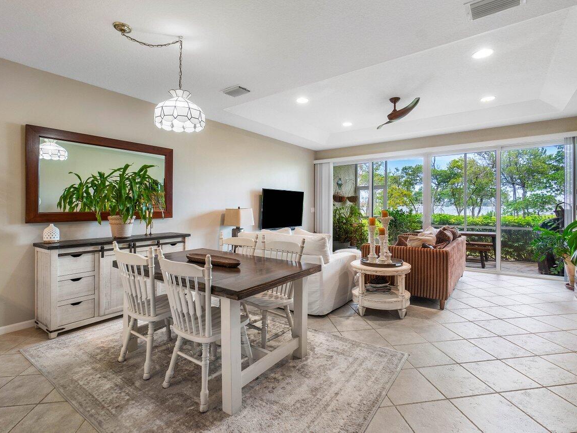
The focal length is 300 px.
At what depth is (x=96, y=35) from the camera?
8.40 ft

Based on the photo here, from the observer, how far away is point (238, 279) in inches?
76.2

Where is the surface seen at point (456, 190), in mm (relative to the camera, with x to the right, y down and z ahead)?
(3298, -517, 5765)

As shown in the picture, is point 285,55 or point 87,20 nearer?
point 87,20

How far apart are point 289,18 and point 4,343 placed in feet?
12.0

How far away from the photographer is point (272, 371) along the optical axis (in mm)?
2242

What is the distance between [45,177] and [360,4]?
133 inches

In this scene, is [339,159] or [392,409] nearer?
[392,409]

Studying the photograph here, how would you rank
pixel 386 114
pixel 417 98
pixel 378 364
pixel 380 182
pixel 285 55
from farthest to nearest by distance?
pixel 380 182 > pixel 386 114 > pixel 417 98 > pixel 285 55 > pixel 378 364

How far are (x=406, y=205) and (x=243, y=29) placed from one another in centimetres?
501

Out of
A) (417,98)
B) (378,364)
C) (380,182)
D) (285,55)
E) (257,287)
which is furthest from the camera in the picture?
(380,182)

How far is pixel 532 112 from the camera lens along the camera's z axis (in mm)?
4514

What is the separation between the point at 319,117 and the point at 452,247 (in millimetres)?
3267

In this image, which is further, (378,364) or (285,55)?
(285,55)

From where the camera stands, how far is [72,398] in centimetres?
193

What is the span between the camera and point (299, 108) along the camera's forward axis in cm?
511

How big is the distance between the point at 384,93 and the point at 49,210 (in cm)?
435

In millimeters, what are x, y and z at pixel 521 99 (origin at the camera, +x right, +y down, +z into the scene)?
(3581, -1788, 4489)

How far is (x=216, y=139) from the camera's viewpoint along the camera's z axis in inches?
197

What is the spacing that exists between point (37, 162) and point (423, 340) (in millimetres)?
4143

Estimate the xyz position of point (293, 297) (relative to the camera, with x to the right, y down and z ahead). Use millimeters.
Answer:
(46, 648, 2420)

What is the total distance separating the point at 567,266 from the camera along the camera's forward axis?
4451 millimetres

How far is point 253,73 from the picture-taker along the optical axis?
3.21 metres
